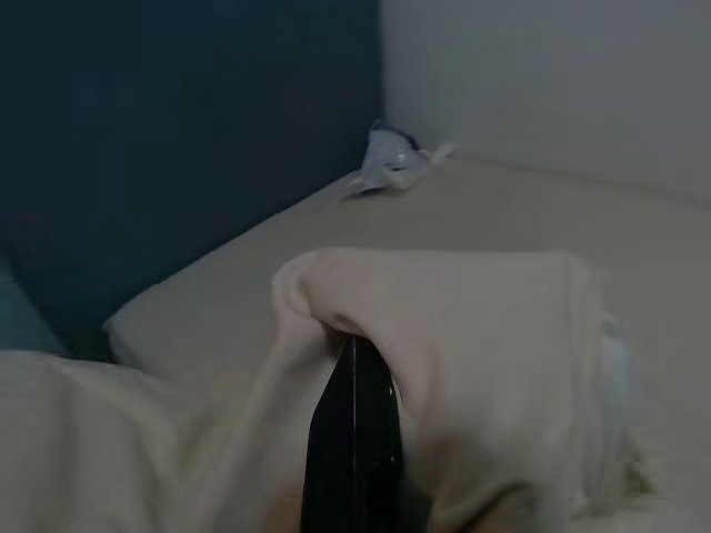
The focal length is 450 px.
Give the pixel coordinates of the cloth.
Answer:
(444, 323)

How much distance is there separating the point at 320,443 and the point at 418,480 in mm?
17

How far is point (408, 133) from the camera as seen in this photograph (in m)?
1.178

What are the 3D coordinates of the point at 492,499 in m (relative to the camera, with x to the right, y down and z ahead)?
(0.023, 0.041, 0.076)

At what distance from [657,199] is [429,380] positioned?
3.242ft

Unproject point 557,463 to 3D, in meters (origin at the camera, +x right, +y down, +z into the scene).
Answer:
(0.036, 0.037, 0.081)

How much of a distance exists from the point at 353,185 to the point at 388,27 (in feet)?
1.251

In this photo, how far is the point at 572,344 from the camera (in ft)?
0.346

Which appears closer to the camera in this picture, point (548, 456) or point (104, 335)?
point (548, 456)

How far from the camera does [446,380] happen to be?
0.279ft

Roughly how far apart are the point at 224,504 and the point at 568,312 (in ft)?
0.300

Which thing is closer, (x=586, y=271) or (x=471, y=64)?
(x=586, y=271)

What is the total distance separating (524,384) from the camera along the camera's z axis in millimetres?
90

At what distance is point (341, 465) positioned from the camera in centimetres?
7.1

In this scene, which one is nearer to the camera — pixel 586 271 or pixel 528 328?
pixel 528 328

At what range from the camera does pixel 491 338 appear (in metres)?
0.097

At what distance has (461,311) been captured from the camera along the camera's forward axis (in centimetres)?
10.3

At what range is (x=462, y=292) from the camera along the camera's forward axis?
0.358 feet
